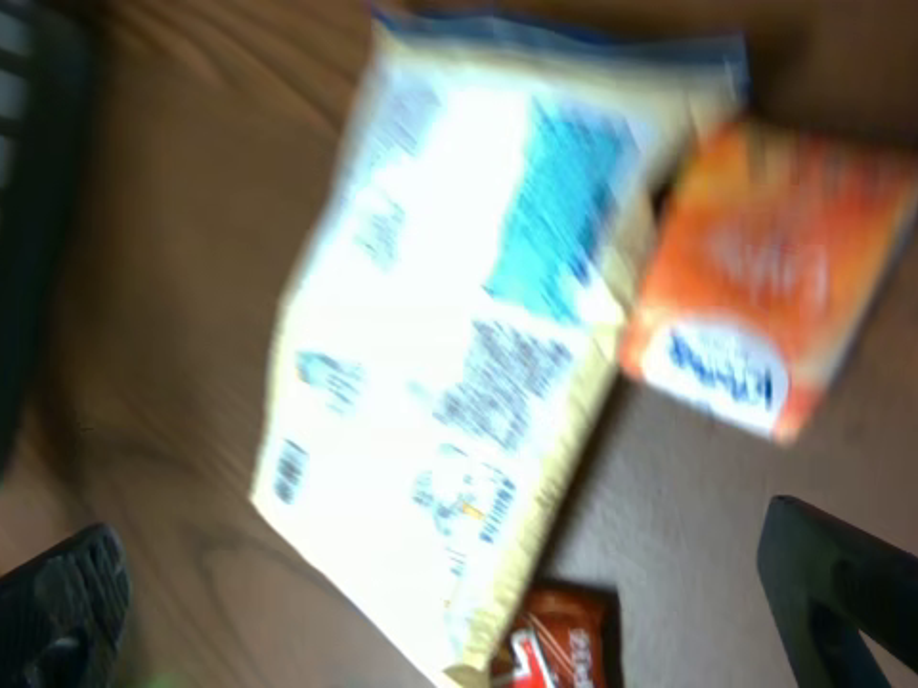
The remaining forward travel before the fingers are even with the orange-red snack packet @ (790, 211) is 8.2 centimeters.
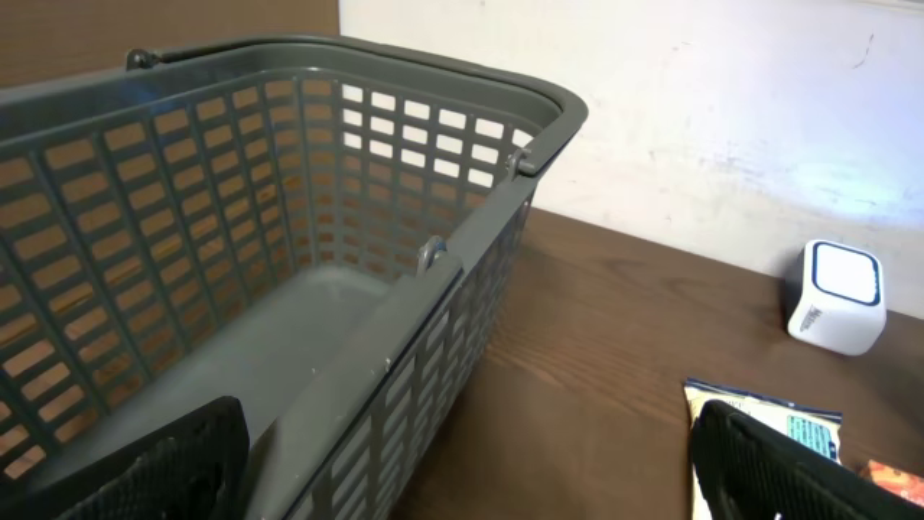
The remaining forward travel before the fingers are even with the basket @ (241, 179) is 35.8 centimeters.
